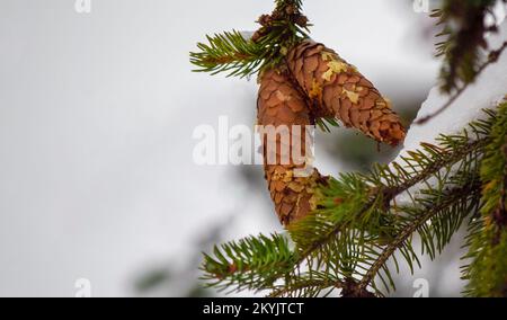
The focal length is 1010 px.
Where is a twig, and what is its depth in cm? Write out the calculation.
Location: (411, 229)
Endpoints: (358, 284), (477, 183)
Size in pixels = sqrt((477 - 358)^2 + (284 - 183)^2) = 156 px
Physical size ≈ 10.8 cm
Distance from the camera = focal length * physical size / size in pixels = 1010 * 10.8 / 156 = 69.9 cm
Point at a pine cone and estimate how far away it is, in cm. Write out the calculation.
Location: (278, 172)
Endpoints: (275, 70), (295, 220)
Size in pixels = sqrt((295 - 275)^2 + (220 - 70)^2) = 151 px
Physical size ≈ 11.4 cm
Distance from the camera = focal length * physical size / size in pixels = 1010 * 11.4 / 151 = 76.3 cm
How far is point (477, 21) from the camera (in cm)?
50.2
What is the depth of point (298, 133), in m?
0.765
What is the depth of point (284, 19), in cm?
80.2
